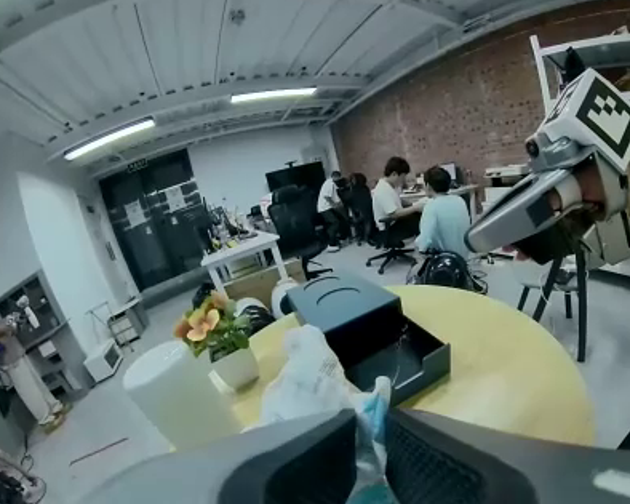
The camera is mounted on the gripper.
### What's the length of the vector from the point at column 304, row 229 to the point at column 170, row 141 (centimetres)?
350

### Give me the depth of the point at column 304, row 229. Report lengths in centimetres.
274

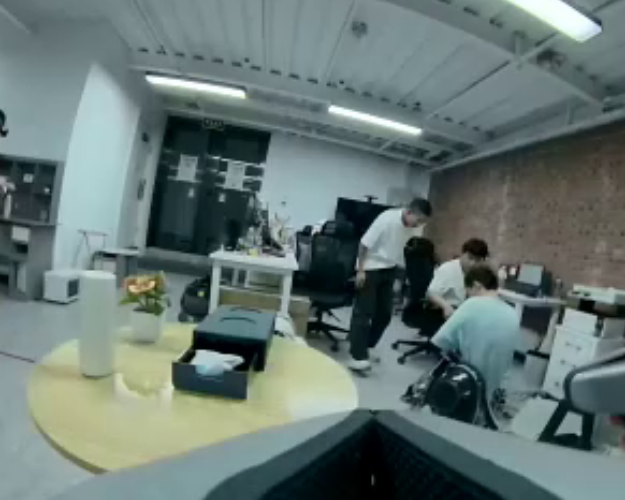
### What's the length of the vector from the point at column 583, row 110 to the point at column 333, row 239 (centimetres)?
291

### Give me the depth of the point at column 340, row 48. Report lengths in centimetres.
303

